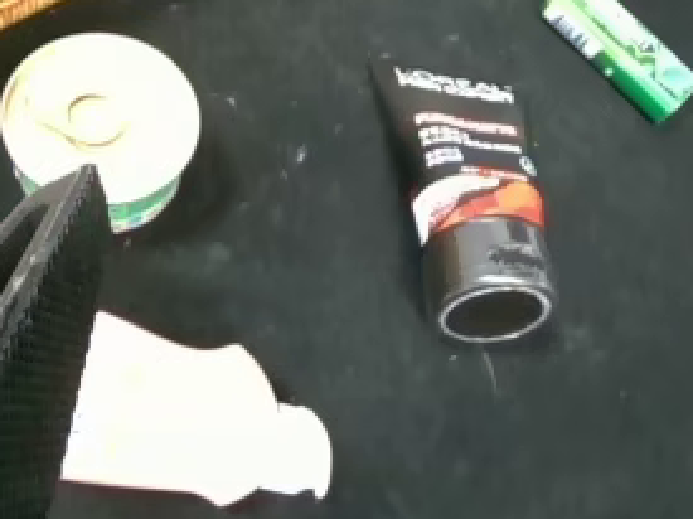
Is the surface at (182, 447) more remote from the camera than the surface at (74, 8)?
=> no
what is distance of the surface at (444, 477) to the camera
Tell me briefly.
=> The surface at (444, 477) sits 30.1 cm from the camera.
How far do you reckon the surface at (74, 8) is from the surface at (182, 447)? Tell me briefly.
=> The surface at (74, 8) and the surface at (182, 447) are 18.5 cm apart.
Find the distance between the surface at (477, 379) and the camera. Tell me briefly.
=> The distance between the lens and the surface at (477, 379) is 31.9 cm.
